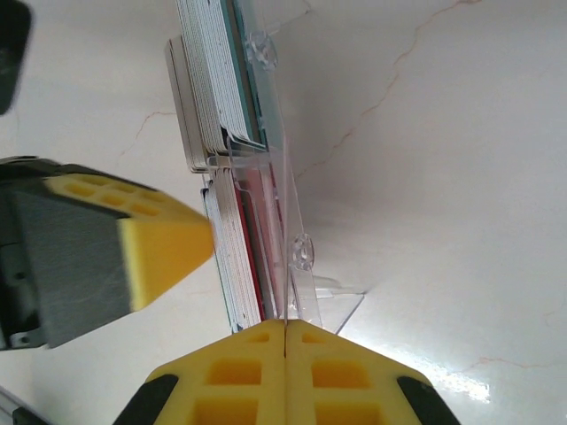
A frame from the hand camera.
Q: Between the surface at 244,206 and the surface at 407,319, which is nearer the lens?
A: the surface at 244,206
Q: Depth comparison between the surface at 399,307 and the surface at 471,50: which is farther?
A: the surface at 399,307
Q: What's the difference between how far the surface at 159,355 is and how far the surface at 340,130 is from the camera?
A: 120 millimeters
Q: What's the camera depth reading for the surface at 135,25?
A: 306 millimeters
